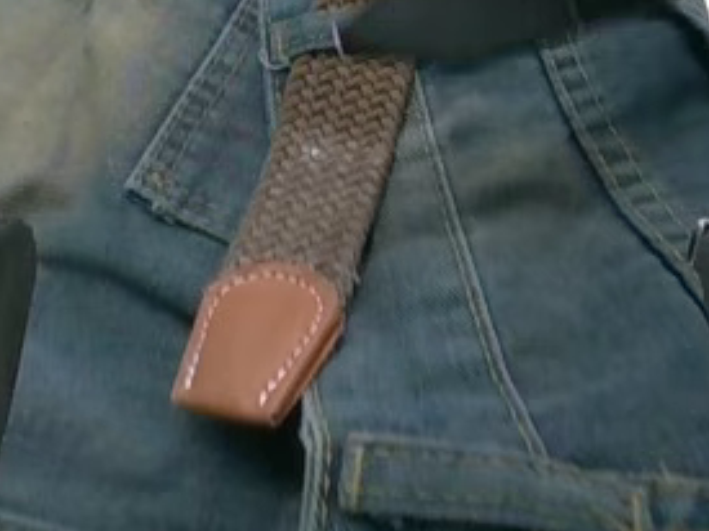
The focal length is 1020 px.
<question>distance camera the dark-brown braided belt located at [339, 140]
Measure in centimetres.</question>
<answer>21.4 cm</answer>
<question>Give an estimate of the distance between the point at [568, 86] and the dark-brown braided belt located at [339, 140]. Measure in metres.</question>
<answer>0.054 m</answer>
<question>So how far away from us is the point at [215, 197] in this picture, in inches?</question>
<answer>8.6 in</answer>
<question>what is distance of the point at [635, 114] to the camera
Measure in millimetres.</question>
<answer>225 mm</answer>
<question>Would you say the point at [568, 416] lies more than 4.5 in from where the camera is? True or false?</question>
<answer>true</answer>
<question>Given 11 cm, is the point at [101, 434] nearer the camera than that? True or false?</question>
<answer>false</answer>
